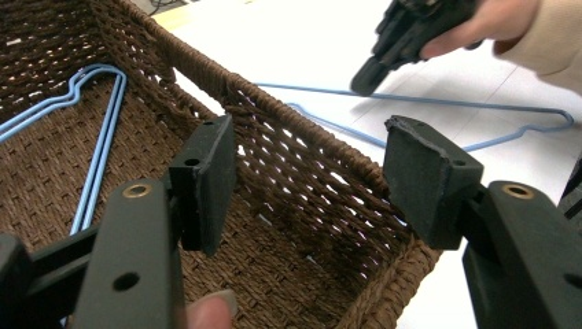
> depth from camera for the spot at <126, 226>
Report lengths in m. Roughly is fine.
0.06 m.
> What's the depth to the spot at <293, 15>? Report lengths in m. Roughly is fine.
0.48 m.
> Say how far the spot at <268, 193> is from the spot at <481, 295>. Report lengths in m. Roughly is fine.
0.16 m.
> please estimate depth for the spot at <287, 40>
Report lengths in m. Roughly is fine.
0.43 m.
> Give an estimate of the distance between the spot at <332, 187> and the spot at <408, 196>. Report lengths in m. Roughly is fine.
0.07 m.
